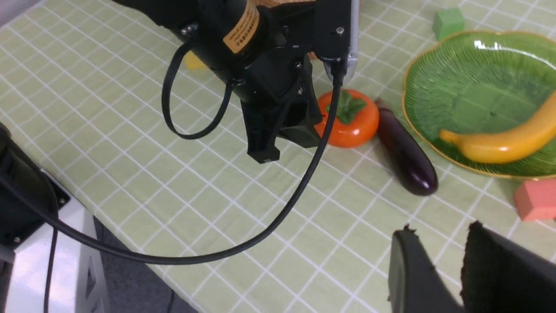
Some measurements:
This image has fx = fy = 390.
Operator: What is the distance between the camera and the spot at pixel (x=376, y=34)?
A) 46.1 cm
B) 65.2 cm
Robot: B)
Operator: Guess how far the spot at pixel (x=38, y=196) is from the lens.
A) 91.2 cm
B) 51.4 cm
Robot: B)
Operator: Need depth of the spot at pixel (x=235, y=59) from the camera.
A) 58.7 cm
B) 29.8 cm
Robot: B)
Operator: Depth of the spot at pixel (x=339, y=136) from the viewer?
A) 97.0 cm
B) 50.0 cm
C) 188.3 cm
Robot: B)
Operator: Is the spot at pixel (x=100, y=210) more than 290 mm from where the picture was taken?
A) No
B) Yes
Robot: B)
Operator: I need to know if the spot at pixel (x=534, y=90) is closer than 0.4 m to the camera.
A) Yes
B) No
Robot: B)
